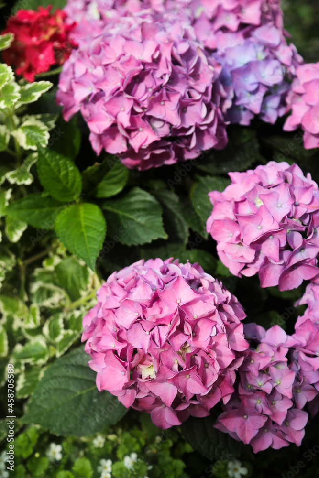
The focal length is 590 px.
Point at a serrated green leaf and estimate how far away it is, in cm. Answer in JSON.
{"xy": [72, 399], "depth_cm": 55.3}
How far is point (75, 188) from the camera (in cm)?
58.6
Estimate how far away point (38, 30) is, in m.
0.649
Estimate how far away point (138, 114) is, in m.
0.538
